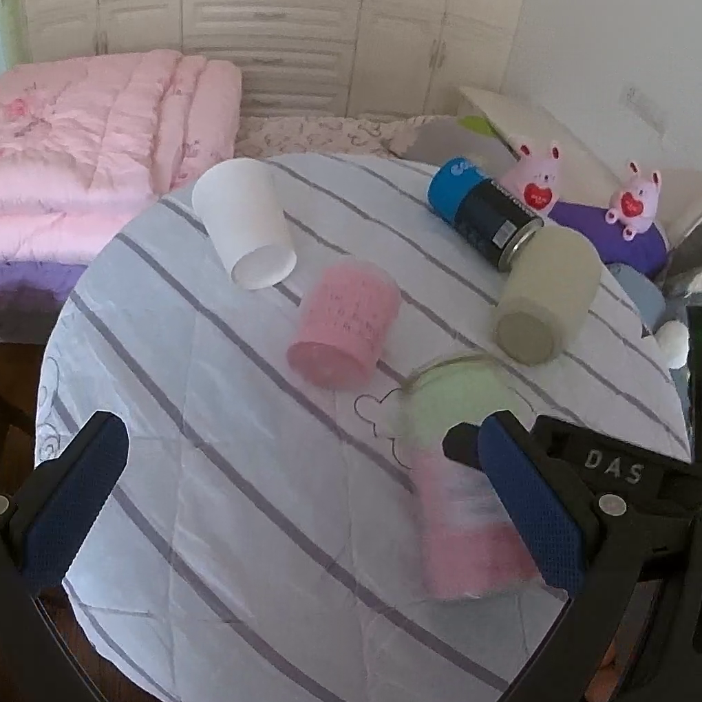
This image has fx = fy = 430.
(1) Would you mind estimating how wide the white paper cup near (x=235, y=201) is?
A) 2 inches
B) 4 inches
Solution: A
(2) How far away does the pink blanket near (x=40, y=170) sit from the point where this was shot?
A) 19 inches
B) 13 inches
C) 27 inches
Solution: C
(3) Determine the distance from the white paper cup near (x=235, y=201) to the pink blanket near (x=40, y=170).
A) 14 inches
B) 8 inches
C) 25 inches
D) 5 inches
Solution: C
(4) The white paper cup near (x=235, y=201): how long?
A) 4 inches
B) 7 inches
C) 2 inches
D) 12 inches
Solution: A
